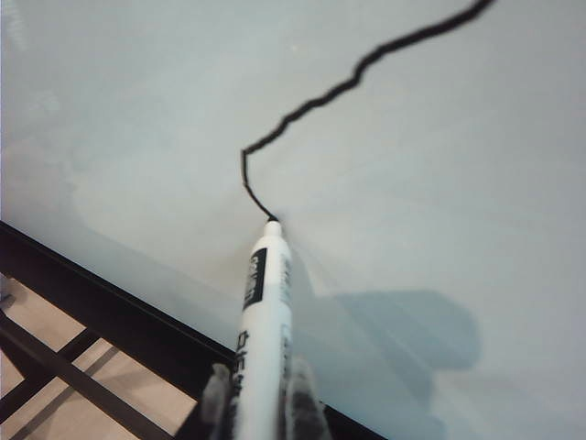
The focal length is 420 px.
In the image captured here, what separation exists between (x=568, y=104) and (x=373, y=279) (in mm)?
91

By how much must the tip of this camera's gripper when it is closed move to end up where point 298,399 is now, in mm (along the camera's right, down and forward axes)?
(9, 0, -11)

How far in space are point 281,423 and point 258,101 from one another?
10.5cm

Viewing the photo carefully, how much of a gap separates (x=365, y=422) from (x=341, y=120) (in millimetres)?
172

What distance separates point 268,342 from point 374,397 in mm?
127

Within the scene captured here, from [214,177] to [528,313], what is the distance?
0.439 feet

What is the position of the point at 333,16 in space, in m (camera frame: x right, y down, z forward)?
(0.010, -0.056, 0.117)

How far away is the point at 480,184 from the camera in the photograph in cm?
12.0

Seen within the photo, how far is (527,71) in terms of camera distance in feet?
0.322

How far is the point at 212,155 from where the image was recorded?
181 millimetres

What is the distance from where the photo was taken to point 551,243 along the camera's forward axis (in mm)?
117

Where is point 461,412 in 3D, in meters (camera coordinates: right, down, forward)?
(0.070, 0.083, 0.179)

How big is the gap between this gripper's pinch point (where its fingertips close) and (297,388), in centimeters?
1.1

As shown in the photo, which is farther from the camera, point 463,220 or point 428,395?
point 428,395

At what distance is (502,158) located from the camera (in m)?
0.112

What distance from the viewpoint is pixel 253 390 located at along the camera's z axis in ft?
0.309

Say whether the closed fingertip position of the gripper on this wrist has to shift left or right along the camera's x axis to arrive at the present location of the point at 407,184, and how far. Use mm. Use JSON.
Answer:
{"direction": "right", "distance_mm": 44}

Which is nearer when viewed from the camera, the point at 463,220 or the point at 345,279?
the point at 463,220

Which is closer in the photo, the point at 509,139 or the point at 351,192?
the point at 509,139

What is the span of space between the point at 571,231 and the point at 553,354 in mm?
49

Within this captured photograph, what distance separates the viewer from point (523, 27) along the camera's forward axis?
0.309 feet

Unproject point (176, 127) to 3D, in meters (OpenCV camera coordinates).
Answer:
(-0.054, -0.040, 0.186)

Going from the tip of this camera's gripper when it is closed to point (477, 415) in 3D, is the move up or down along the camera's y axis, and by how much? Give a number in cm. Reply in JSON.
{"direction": "down", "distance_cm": 4.5}

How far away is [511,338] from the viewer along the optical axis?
14.3cm

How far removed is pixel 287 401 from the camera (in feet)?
0.281
